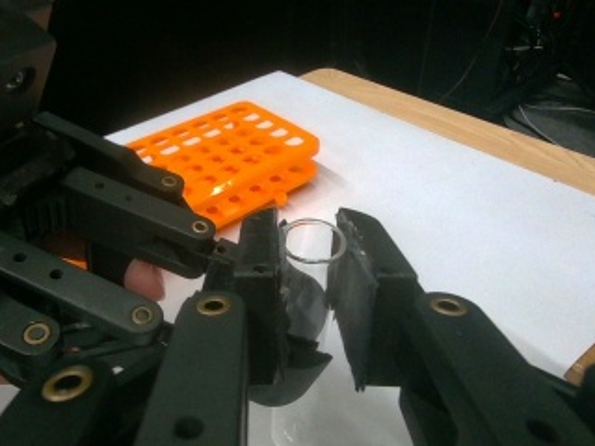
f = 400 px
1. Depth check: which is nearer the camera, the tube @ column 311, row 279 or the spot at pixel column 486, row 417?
spot at pixel column 486, row 417
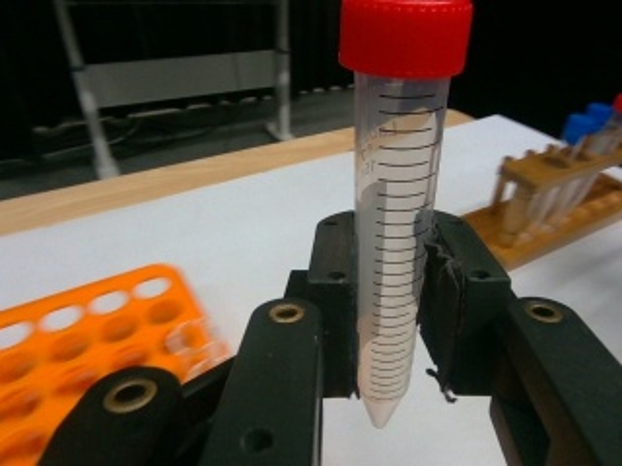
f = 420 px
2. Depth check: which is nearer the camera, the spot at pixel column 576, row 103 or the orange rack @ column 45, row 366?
orange rack @ column 45, row 366
